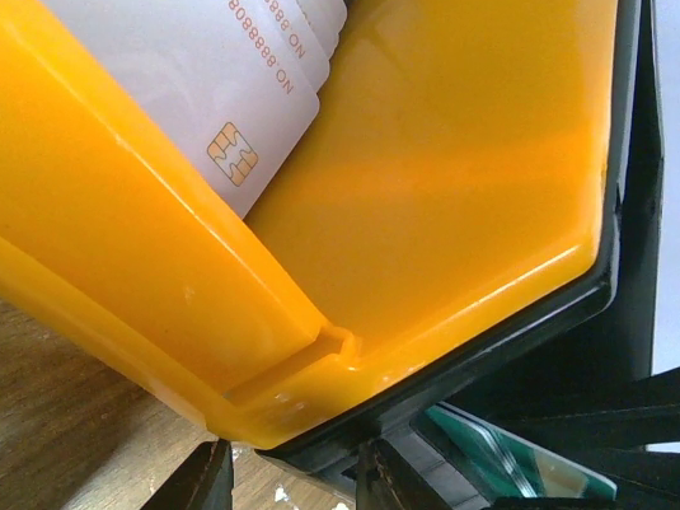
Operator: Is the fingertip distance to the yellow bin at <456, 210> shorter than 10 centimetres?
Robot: Yes
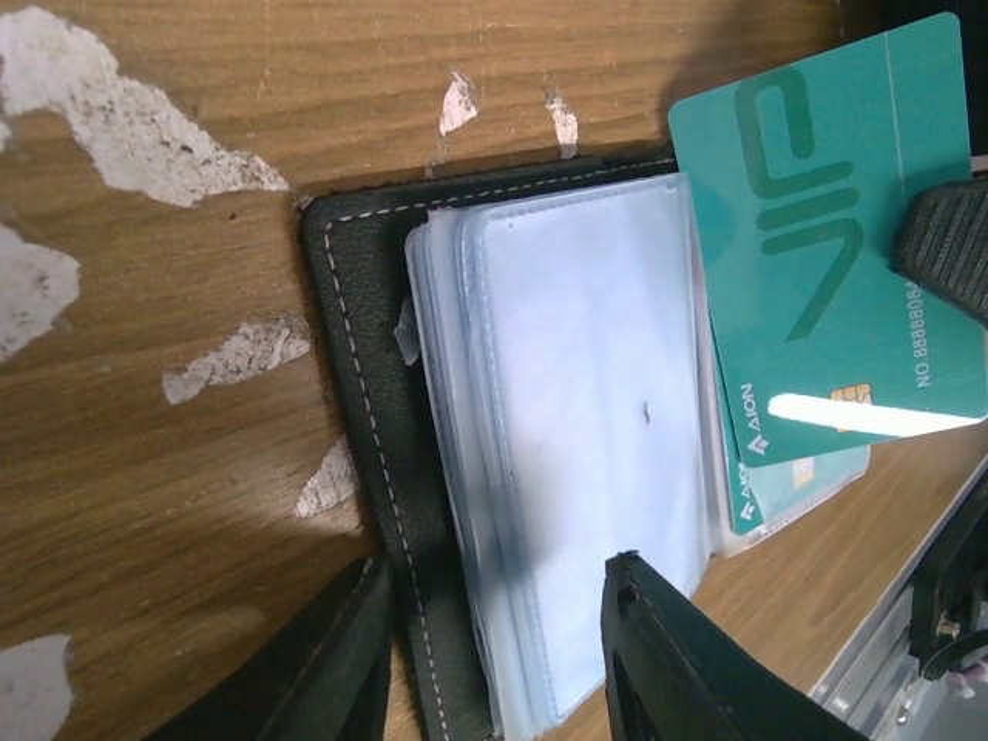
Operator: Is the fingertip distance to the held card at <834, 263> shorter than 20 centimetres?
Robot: Yes
